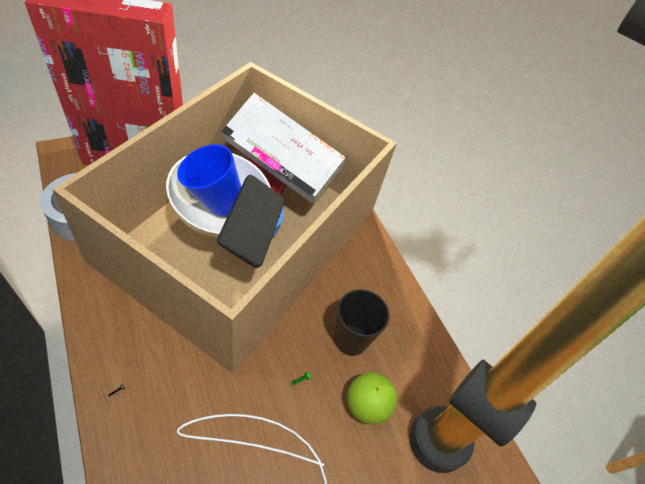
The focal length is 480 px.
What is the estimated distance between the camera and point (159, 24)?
25.33 inches

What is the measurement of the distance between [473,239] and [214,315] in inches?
56.94

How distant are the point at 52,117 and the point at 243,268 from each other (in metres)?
1.544

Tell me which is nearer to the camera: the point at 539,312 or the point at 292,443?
the point at 292,443

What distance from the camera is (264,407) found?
2.152ft

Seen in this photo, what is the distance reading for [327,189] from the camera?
91.1cm

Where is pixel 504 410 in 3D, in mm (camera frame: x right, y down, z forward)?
(187, 174, 490)

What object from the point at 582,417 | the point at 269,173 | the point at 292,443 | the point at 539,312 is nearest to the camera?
the point at 292,443

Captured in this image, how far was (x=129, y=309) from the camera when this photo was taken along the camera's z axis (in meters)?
0.712

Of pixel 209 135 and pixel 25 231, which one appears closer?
pixel 209 135

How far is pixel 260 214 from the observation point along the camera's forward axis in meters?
0.692

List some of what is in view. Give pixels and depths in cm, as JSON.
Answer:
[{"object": "cup", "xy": [206, 173], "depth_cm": 73.8}]

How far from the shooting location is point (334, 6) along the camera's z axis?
2.709 m

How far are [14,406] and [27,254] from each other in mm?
692

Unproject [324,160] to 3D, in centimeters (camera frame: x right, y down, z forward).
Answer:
(0.3, -13.0, 76.1)

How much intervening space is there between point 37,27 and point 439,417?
75.2 centimetres

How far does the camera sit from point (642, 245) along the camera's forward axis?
1.156 ft

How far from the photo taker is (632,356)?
161.9 cm
